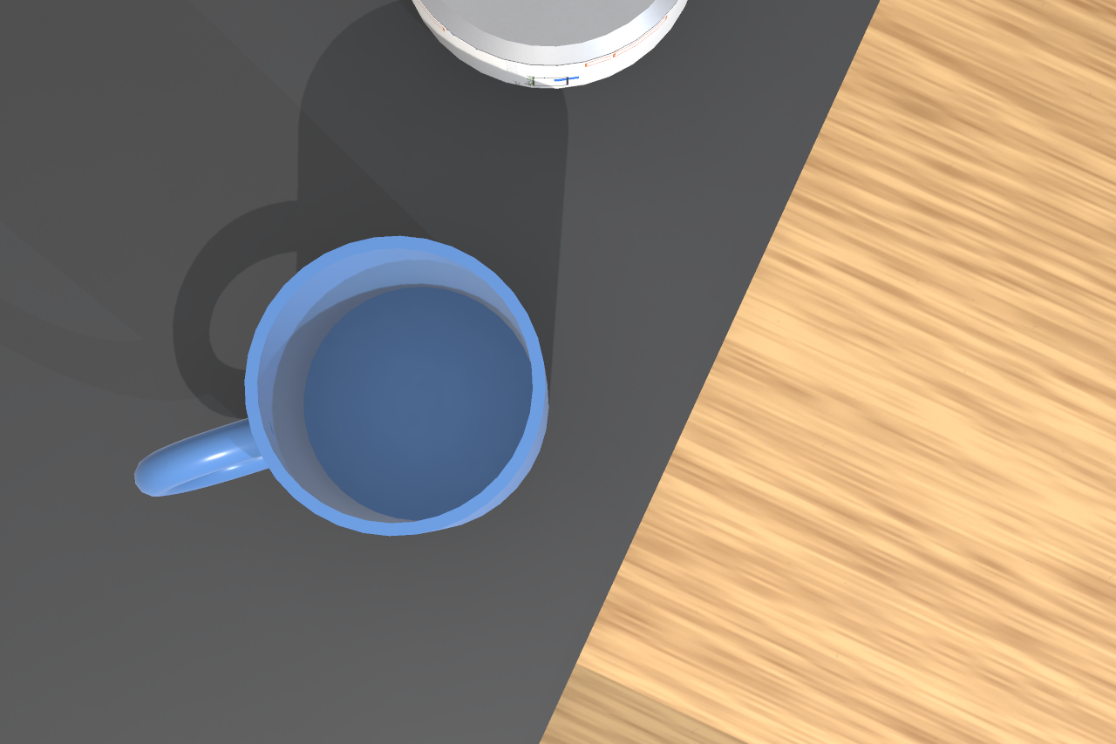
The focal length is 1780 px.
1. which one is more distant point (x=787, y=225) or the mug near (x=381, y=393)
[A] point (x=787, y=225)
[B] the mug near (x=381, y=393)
A
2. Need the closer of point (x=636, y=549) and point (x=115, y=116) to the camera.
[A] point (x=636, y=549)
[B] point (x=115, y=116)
B
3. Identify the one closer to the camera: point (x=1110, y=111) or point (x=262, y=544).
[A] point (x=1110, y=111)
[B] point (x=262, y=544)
B
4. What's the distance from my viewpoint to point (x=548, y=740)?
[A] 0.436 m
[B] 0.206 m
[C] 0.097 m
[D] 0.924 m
D
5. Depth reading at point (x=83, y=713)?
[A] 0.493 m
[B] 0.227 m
A
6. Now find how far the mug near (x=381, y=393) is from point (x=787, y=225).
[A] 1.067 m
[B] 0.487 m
B
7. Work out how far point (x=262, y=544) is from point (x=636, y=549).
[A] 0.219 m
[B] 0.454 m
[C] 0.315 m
B
